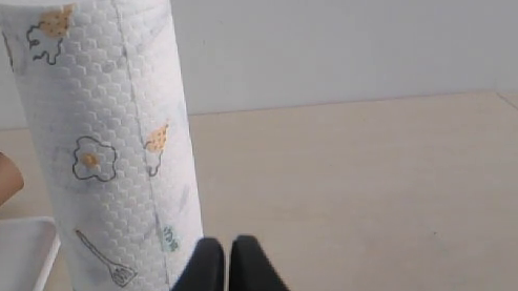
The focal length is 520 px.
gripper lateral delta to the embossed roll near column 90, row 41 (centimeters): left 5.8
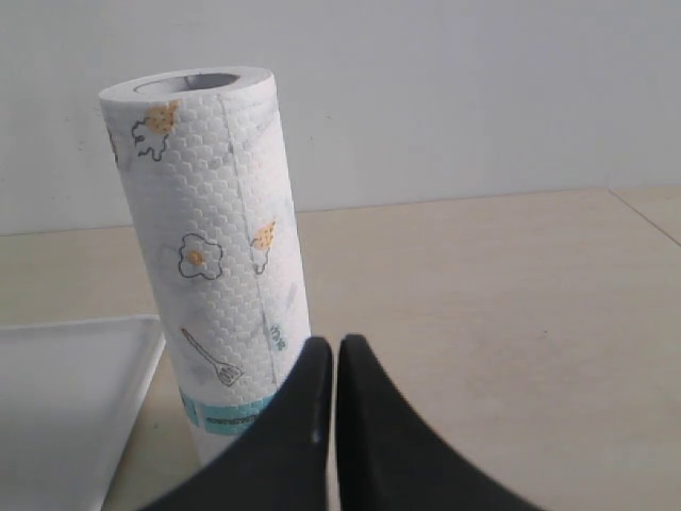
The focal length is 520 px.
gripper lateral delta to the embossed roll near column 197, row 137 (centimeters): left 5.8
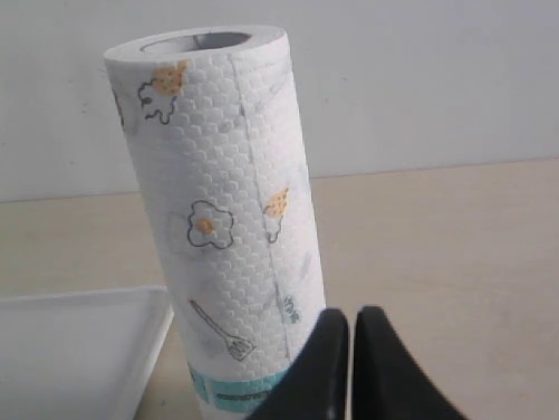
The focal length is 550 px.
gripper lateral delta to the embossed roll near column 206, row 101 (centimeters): left 5.8
